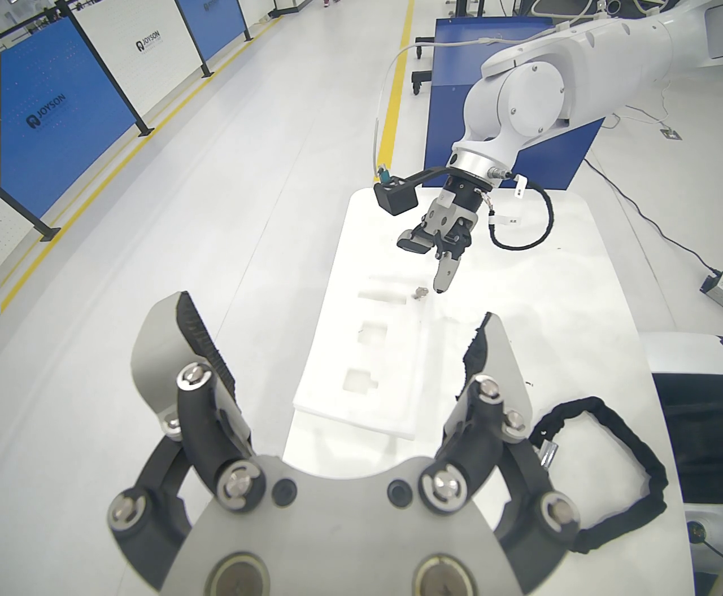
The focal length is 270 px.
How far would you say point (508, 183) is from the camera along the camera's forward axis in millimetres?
731

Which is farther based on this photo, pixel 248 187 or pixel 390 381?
pixel 248 187

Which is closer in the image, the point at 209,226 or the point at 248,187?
the point at 209,226

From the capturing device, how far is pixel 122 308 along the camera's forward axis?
147.9 centimetres

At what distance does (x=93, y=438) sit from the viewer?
3.605 feet

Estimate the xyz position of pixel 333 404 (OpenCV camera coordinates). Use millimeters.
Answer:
(-20, 163, 430)

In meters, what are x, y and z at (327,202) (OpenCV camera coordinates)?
(-0.117, -0.633, 1.695)

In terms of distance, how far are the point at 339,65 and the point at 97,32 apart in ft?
7.511

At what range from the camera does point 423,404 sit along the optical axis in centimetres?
44.8

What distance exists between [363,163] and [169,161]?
1.755m

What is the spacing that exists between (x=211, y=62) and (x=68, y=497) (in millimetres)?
4950

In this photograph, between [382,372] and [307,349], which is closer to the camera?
[382,372]

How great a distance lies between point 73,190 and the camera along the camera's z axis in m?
2.231

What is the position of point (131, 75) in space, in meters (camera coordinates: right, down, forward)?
(-2.145, -2.272, 2.461)

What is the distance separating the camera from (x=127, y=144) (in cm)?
262.4

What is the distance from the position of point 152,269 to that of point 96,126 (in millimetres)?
1896

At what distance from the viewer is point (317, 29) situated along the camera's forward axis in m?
3.721

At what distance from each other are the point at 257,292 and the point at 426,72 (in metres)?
2.451

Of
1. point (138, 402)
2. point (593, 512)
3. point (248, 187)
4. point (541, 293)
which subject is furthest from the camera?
point (248, 187)

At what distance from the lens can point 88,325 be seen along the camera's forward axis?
145.0 centimetres

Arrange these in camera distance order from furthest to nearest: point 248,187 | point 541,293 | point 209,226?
point 248,187
point 209,226
point 541,293

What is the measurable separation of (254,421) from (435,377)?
0.863 metres

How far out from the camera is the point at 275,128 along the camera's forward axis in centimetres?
229.2
